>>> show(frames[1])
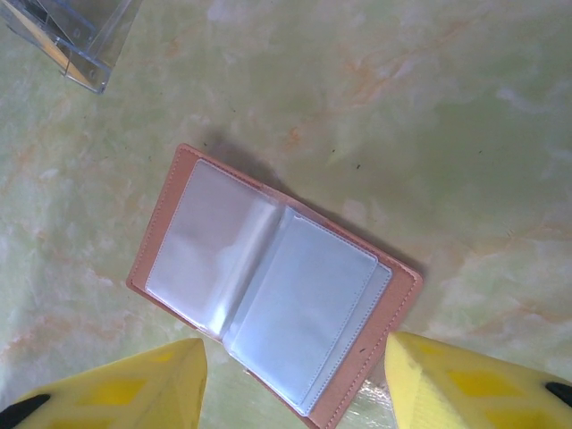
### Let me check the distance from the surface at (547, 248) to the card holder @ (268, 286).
13.7 cm

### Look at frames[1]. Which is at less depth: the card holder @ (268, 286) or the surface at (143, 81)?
the card holder @ (268, 286)

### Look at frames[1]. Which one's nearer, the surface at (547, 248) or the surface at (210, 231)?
the surface at (547, 248)

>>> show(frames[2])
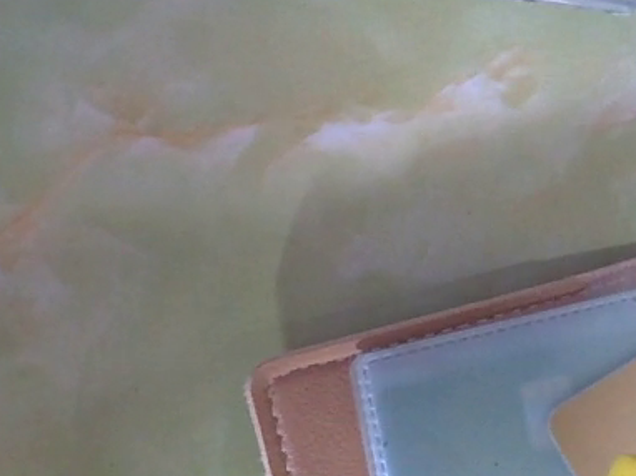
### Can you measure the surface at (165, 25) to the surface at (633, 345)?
9.4 cm

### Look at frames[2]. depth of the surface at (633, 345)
11.1 cm

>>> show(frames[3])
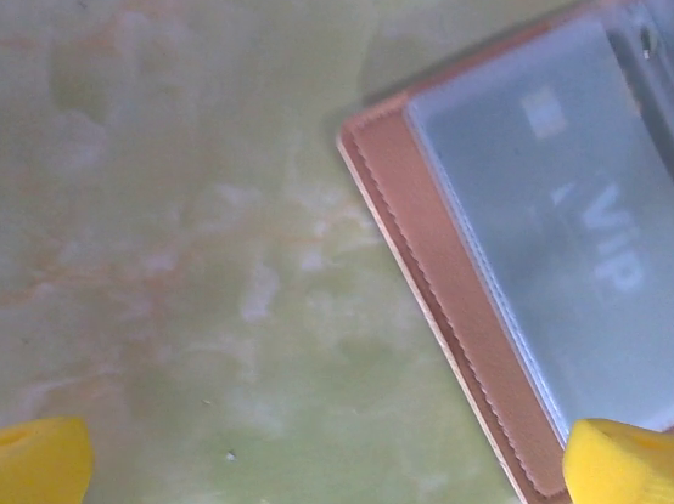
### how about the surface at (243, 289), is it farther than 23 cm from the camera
no

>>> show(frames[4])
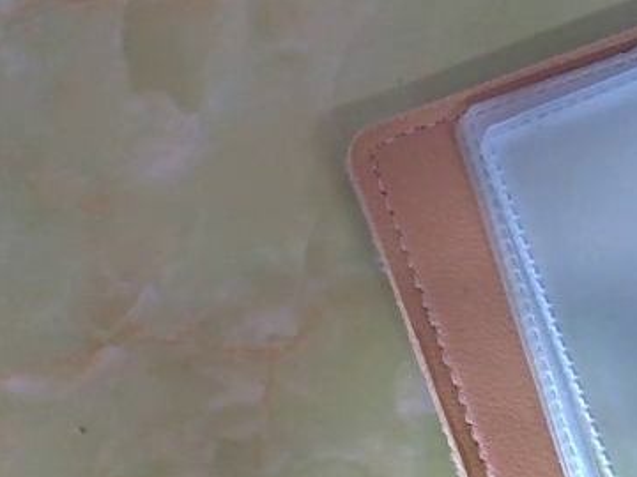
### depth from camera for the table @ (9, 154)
11.2 cm

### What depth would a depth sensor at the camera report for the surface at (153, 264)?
11.0 cm

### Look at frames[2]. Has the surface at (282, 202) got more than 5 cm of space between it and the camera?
yes

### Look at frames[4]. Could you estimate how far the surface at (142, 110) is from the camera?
11.0 cm

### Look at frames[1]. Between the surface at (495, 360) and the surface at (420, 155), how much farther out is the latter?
9.9 cm

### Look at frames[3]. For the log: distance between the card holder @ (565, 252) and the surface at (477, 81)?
4.8 cm

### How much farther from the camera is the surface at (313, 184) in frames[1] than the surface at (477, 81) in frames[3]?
7.7 cm

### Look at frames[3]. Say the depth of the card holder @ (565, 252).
12.0 cm

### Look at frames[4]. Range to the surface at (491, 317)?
10.5 cm

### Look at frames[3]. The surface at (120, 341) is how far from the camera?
10.9 cm

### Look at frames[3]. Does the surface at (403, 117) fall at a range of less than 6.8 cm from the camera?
no

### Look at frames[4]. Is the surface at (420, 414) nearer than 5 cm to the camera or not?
no

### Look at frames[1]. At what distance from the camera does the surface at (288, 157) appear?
20.5 cm

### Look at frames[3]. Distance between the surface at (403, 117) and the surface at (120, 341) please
8.6 cm

